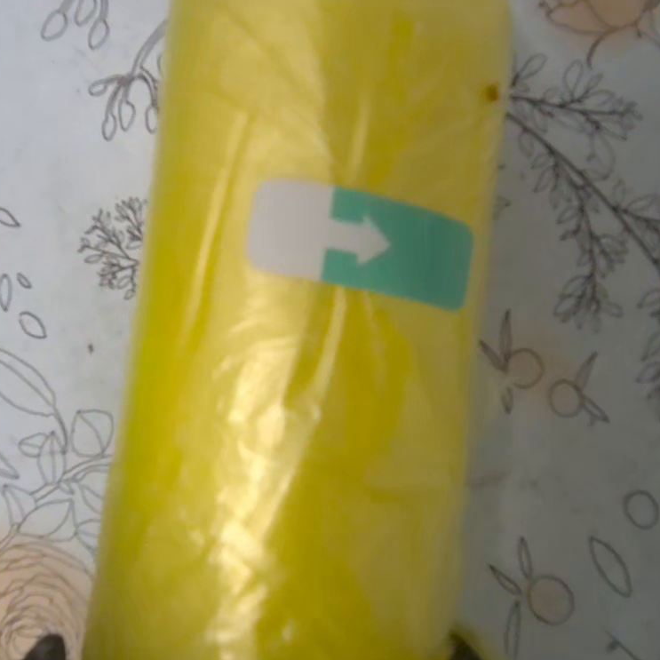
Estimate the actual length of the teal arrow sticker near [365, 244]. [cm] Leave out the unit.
2.8
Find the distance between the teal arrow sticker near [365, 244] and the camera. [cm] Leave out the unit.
6.7
